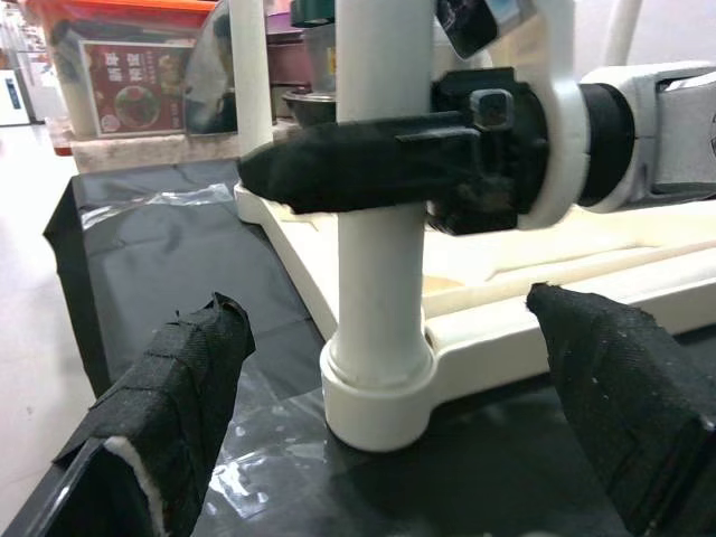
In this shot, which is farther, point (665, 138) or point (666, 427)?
point (665, 138)

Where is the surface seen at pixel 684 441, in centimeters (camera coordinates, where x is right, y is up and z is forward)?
(4.3, -2.4, 6.1)

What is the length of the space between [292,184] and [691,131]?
0.502 feet

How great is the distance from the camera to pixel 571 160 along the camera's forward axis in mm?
158

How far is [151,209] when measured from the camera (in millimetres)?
538

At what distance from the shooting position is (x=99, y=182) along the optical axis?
66.9 cm

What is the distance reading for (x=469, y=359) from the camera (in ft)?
0.75

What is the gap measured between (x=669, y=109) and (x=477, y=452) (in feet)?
0.54

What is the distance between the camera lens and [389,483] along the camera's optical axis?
19.8 centimetres

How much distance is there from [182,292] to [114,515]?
32.2 cm

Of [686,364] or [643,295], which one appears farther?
[643,295]

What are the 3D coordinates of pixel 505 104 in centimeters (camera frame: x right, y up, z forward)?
(4.9, 5.4, 15.5)

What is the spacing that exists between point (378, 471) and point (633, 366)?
15.8cm

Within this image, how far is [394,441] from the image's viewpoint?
8.26 inches

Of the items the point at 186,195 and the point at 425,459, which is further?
the point at 186,195

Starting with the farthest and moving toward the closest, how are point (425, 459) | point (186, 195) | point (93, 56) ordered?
1. point (93, 56)
2. point (186, 195)
3. point (425, 459)

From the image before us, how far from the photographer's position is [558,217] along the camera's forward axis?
17.4 centimetres

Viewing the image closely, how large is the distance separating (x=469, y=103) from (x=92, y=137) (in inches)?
43.44

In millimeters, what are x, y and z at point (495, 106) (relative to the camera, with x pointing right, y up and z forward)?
(46, 53, 154)

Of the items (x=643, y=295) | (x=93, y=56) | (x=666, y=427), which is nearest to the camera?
(x=666, y=427)

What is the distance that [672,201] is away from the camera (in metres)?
0.19

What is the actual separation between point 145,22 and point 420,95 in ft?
3.56

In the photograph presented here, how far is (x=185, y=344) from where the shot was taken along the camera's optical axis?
2.94 inches
